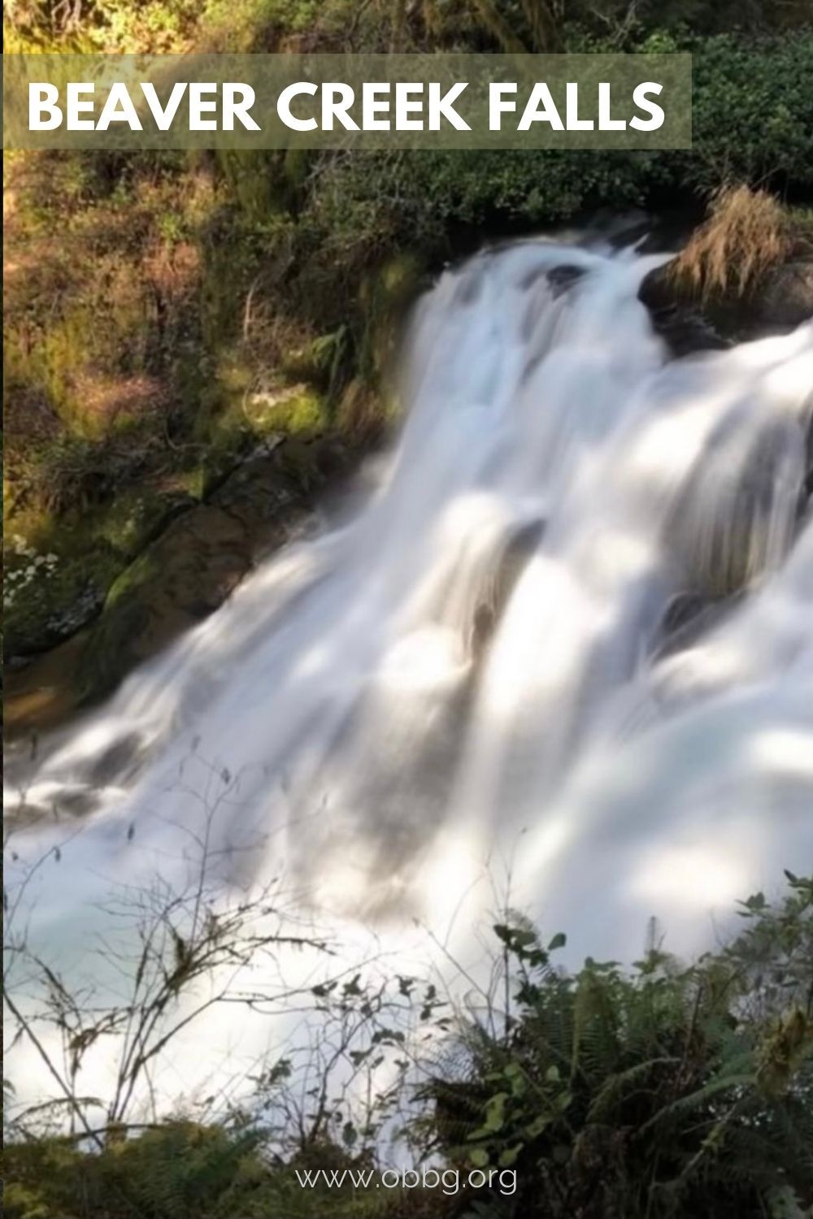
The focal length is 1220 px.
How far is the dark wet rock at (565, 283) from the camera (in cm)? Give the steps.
Endpoints: (549, 286), (583, 268)
Actual size ≈ 23.6 cm
Apparent size = √((583 - 549)² + (286 - 268)²) = 38 px
Depth = focal length × actual size / apparent size = 1220 × 23.6 / 38 = 757.7 cm
